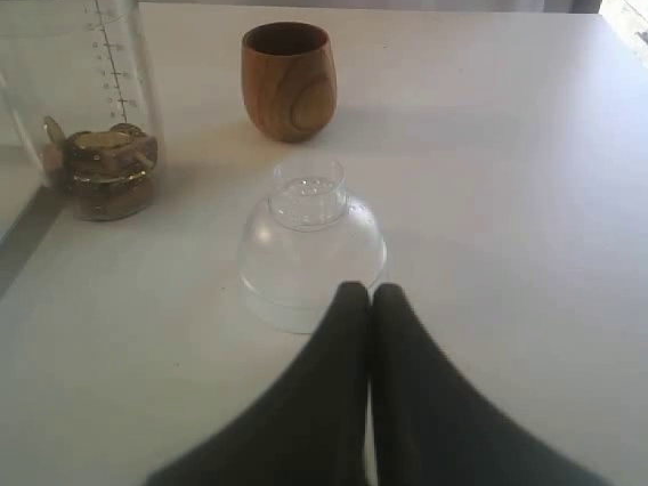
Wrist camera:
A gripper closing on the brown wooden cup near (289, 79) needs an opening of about 7.2 cm.
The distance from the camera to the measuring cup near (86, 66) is 31.0 cm.
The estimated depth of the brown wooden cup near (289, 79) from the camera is 40.6 cm.
